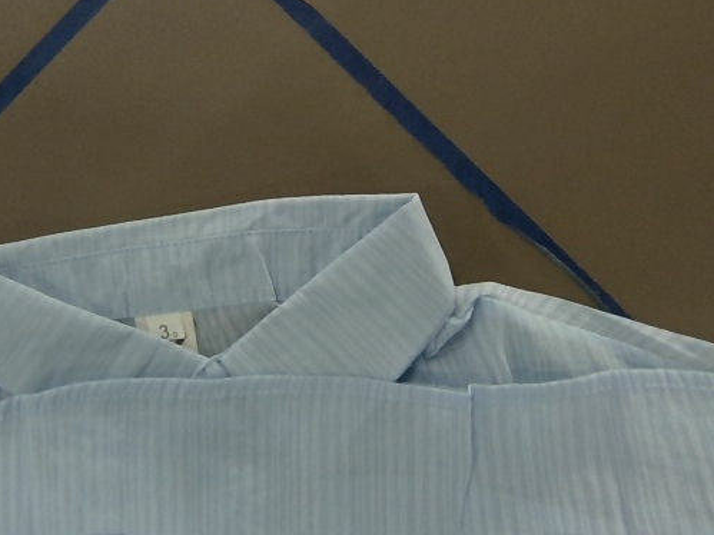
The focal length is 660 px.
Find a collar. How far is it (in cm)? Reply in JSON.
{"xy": [351, 263], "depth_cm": 26.9}
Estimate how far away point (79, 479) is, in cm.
28.3
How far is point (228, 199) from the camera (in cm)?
28.4
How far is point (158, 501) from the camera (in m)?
0.28
